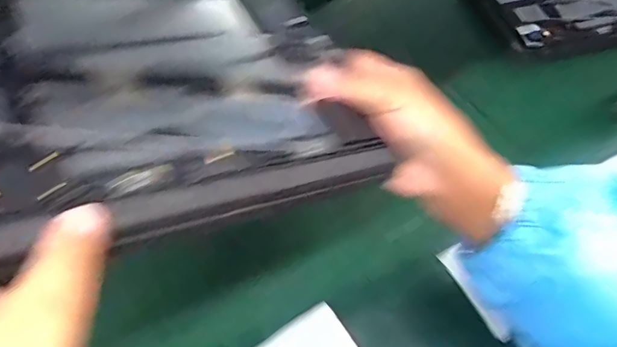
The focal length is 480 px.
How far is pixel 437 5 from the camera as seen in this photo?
0.623 meters

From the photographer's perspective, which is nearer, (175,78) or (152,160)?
(152,160)

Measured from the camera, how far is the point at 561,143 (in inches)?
22.03

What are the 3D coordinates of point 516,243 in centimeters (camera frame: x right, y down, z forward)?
(11.3, 3.7, 27.1)

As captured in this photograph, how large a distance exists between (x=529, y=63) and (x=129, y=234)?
0.484 m

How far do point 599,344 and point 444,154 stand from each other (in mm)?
130

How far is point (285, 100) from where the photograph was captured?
0.266 meters

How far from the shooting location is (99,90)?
0.729 ft

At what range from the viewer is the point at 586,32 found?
54.3cm

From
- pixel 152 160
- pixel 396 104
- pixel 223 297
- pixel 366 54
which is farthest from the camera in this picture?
pixel 223 297

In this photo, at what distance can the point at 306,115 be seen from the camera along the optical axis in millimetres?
264

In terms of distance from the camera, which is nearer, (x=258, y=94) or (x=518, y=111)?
(x=258, y=94)

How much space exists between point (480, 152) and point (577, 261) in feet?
0.245

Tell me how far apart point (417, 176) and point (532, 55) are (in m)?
0.322

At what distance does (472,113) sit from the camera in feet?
2.020

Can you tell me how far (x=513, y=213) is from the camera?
0.901 ft

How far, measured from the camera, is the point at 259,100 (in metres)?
0.259

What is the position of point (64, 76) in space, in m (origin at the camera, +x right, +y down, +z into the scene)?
(-0.115, -0.046, 0.220)

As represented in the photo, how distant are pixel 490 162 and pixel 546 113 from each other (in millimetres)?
316

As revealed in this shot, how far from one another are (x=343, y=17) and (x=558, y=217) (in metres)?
0.571

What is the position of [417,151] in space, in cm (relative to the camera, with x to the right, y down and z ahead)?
(6.2, -1.3, 28.0)

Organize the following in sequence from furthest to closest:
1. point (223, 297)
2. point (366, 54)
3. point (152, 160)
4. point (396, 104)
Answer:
point (223, 297) → point (366, 54) → point (396, 104) → point (152, 160)
